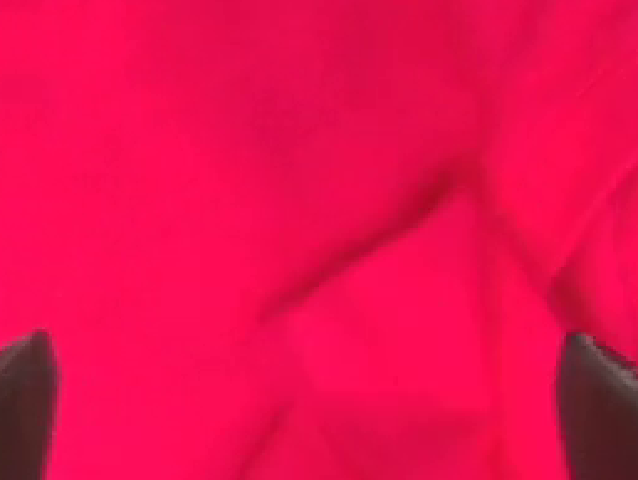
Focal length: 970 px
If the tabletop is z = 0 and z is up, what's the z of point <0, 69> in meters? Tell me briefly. Point <0, 69> is 0.000 meters above the tabletop.
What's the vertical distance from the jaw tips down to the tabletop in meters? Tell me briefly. The tool tip's height over the tabletop is 0.096 meters.
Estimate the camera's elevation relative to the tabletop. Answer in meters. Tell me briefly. The camera is 0.242 meters above the tabletop.
